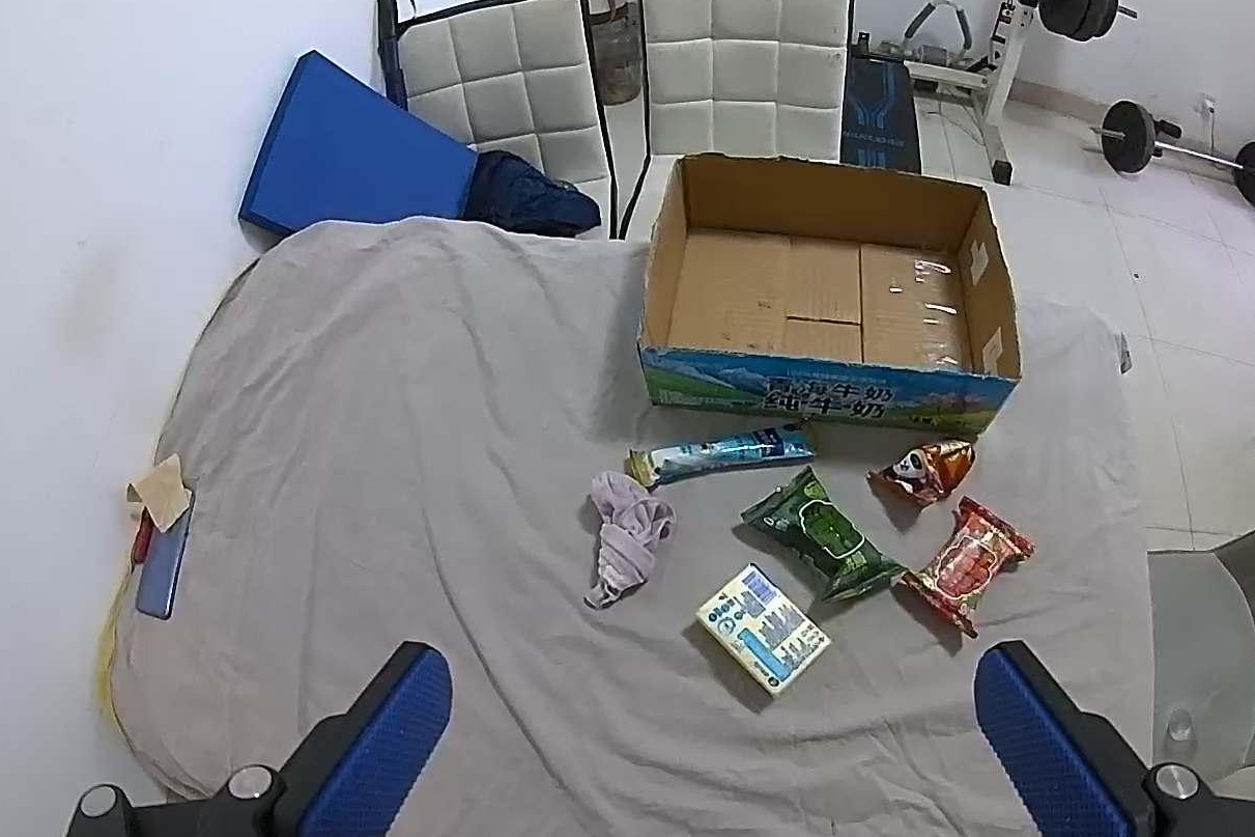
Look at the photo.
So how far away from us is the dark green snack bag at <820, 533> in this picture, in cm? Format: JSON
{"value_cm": 51.8}
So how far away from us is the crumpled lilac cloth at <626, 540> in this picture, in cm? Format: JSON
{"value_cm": 52.6}
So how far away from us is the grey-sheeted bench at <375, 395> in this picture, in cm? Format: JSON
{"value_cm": 60.2}
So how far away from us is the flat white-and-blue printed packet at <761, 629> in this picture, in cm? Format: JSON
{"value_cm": 48.2}
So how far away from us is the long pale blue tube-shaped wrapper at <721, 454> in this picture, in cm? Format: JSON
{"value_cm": 56.4}
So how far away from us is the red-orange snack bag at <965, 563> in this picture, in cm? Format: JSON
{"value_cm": 51.6}
